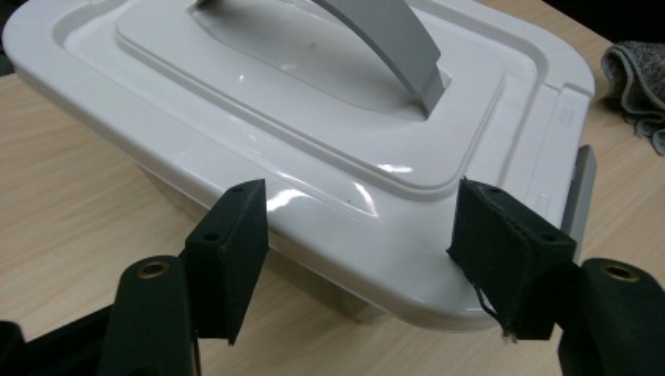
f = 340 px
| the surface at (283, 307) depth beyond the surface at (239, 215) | 14 centimeters |
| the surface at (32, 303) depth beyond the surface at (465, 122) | 4 centimeters |
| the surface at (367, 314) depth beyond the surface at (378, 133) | 7 centimeters |
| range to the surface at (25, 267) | 22 centimeters |
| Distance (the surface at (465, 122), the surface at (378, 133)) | 5 centimeters |
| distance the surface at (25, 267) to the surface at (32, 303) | 3 centimeters |
